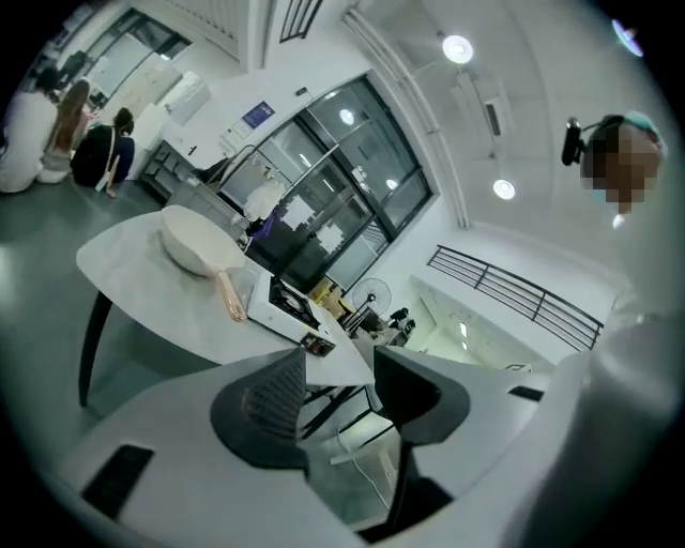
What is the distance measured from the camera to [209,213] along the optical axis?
5.510 feet

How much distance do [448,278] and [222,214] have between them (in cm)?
489.1

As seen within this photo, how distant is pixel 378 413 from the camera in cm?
96.6

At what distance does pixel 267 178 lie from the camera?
2161mm

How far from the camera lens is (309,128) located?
2.315 m

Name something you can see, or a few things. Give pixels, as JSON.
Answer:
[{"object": "pan", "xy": [193, 242]}]

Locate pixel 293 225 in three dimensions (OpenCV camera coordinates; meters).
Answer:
(-0.900, -0.870, 2.916)

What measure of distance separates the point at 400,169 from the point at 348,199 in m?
1.742

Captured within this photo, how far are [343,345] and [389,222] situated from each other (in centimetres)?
354.4

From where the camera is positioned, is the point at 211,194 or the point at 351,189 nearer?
the point at 211,194

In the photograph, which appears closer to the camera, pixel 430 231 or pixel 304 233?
pixel 304 233

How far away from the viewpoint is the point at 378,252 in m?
4.157

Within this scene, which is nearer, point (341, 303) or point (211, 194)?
point (211, 194)

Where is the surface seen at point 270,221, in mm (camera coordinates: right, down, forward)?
(-1145, -810, 2412)

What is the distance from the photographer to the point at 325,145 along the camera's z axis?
2523mm

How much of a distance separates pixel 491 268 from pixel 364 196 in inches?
140.90

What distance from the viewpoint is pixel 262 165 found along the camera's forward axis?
2.063 m

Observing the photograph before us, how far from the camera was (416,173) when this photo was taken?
368.9 cm
